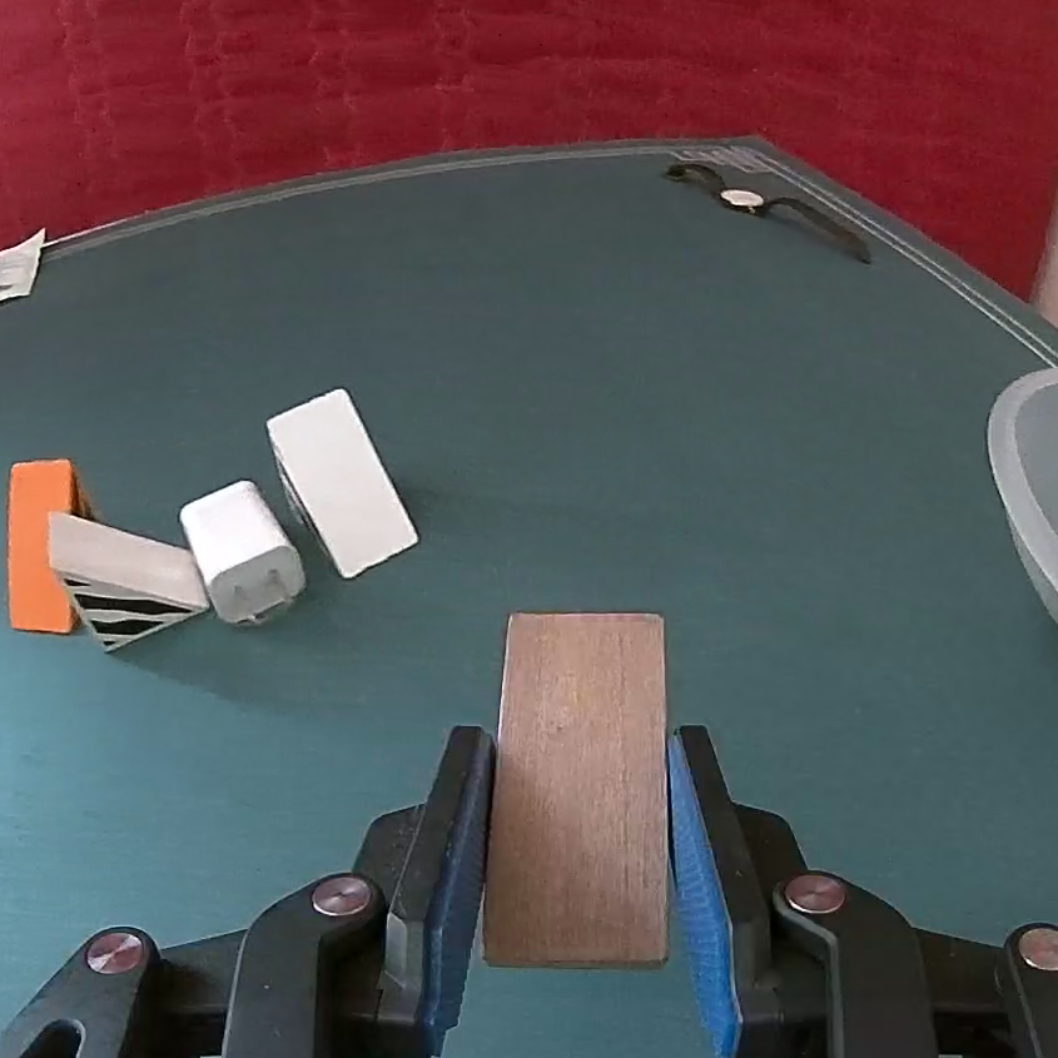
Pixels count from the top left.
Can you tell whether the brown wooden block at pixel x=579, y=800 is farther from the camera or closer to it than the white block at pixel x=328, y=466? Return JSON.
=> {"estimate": "closer"}
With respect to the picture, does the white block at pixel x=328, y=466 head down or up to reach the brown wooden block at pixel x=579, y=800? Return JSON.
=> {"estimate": "down"}
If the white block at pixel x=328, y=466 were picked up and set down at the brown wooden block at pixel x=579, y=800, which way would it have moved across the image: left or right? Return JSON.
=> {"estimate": "right"}
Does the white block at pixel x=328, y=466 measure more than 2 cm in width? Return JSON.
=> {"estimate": true}
